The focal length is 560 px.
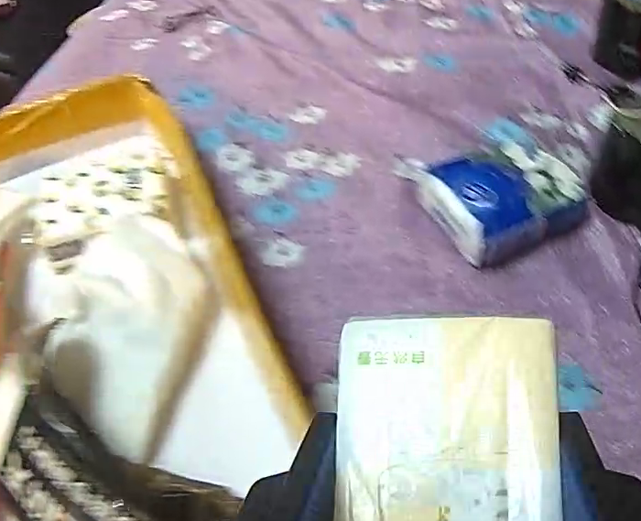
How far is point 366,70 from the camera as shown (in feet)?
1.270

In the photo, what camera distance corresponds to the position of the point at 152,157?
29.7 centimetres

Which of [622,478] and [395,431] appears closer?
[622,478]

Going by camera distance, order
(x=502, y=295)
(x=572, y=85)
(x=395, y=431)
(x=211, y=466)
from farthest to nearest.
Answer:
(x=572, y=85) → (x=502, y=295) → (x=211, y=466) → (x=395, y=431)

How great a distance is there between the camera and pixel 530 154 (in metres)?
0.283

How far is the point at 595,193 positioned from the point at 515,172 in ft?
0.190

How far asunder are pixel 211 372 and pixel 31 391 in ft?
0.268

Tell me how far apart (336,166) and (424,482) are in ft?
0.801

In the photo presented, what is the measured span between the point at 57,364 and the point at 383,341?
15.9 cm

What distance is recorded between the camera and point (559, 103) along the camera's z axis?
1.140 ft

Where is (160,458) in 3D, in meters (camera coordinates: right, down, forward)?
(-0.067, 0.077, 0.210)

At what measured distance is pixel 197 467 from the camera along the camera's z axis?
20.6 cm

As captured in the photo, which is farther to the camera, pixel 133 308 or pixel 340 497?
pixel 133 308

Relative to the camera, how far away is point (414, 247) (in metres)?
0.277

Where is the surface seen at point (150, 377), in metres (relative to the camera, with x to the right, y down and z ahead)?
(-0.071, 0.046, 0.219)

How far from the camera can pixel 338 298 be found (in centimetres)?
26.0

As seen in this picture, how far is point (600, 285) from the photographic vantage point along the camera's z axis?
0.823ft

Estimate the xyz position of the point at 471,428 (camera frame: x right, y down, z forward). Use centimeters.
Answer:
(2.8, 3.3, 10.2)

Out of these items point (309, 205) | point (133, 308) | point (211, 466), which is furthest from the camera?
point (309, 205)

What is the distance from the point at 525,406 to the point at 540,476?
0.048ft

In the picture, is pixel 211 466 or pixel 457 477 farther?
pixel 211 466

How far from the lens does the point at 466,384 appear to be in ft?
0.353

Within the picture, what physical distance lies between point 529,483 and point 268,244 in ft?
0.680
